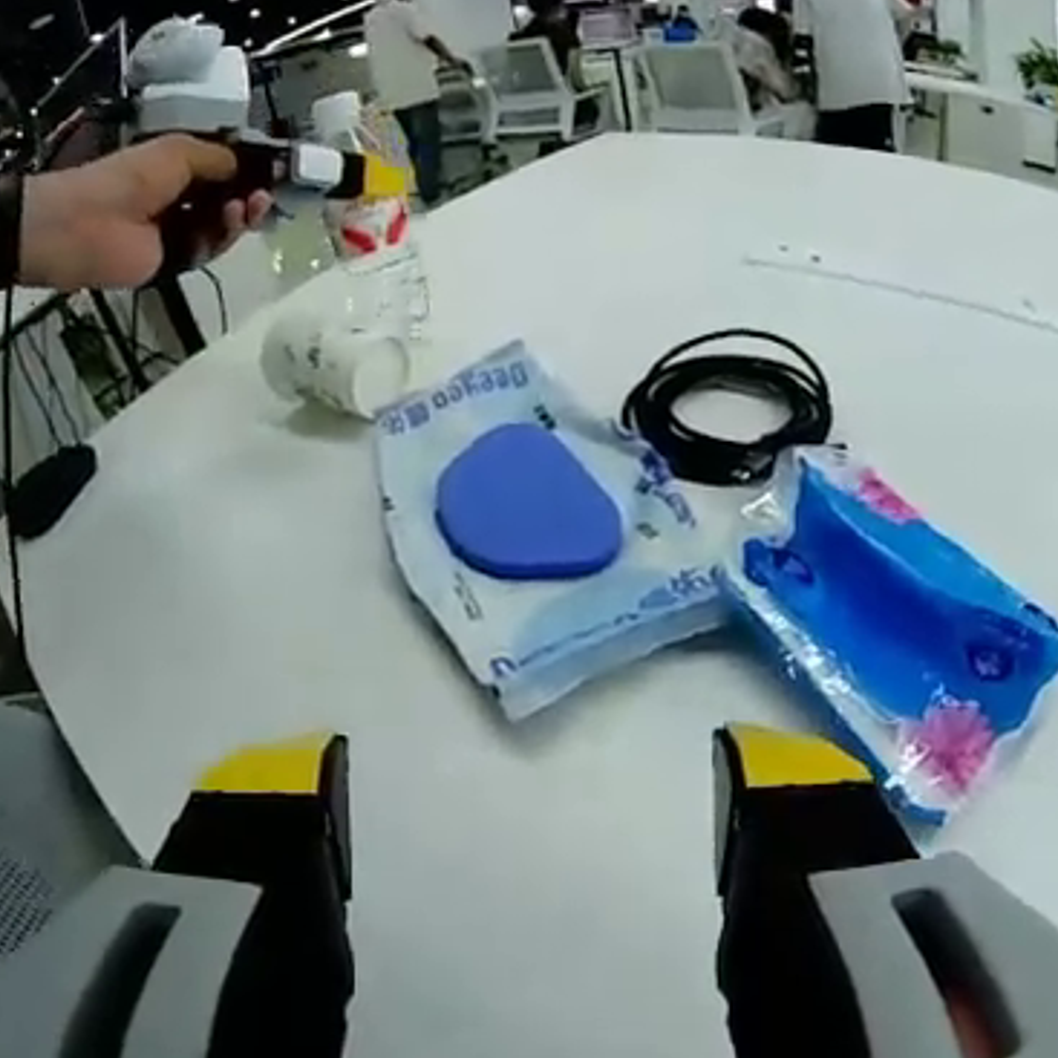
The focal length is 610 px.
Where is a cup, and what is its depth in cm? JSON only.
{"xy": [341, 367], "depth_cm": 34.6}
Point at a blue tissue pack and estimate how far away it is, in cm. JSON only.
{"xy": [926, 661], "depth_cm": 16.9}
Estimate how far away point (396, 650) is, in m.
0.240
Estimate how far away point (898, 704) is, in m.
0.164
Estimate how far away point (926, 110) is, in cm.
210.5
